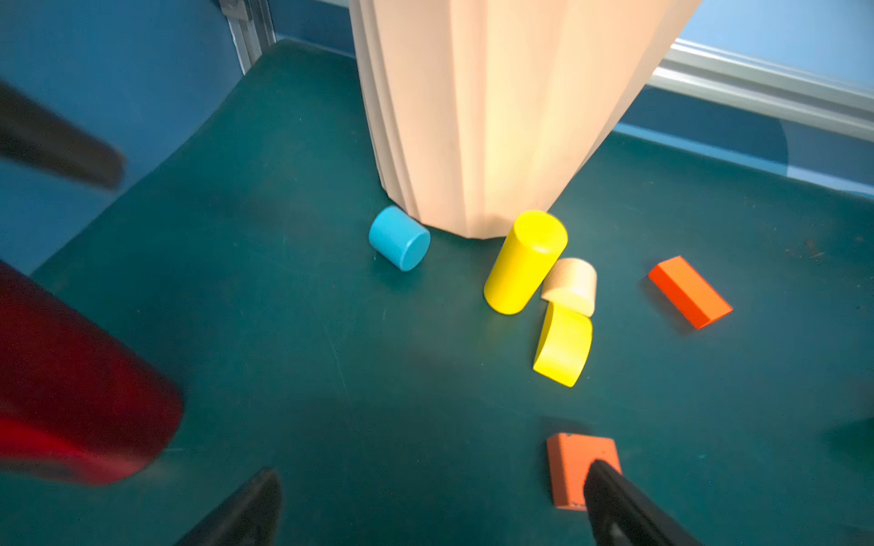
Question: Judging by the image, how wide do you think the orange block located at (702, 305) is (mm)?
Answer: 28 mm

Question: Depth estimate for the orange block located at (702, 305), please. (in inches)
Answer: 8.2 in

